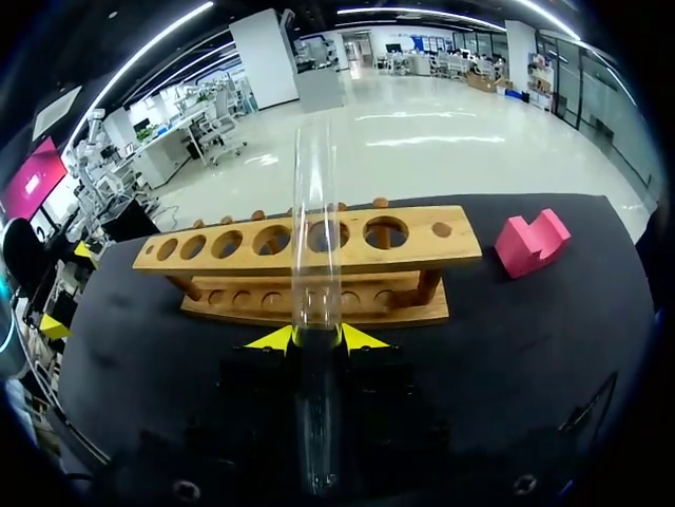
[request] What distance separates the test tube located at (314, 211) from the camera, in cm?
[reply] Looks like 9.8 centimetres.
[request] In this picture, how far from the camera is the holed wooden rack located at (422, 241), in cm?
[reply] Its depth is about 9.5 centimetres.
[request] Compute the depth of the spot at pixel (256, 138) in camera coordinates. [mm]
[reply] That's 2846 millimetres.
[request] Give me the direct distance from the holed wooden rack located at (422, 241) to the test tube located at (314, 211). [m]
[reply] Roughly 0.051 metres in a straight line.
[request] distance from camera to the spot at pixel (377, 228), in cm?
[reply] It's roughly 11.6 centimetres from the lens.
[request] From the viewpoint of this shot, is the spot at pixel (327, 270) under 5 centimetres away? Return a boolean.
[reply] false
